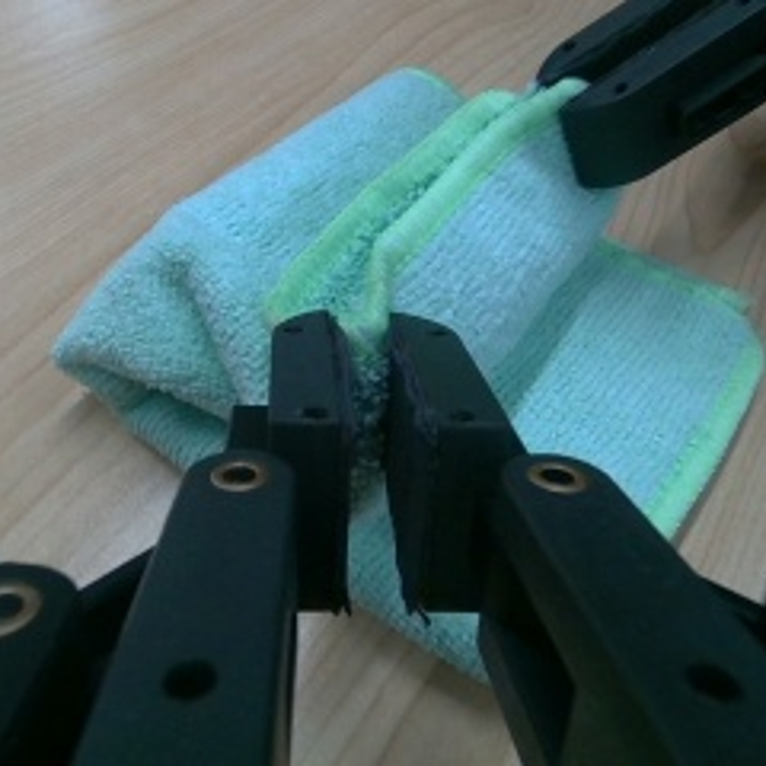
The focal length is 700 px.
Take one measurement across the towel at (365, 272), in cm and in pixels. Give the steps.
Actual size ≈ 14.9 cm
Endpoints: (141, 240), (748, 327)
Size in the image = √((748 - 141)² + (327 - 240)²) = 613 px
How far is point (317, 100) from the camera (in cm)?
23.6
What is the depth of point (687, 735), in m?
0.045
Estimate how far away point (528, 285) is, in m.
0.142
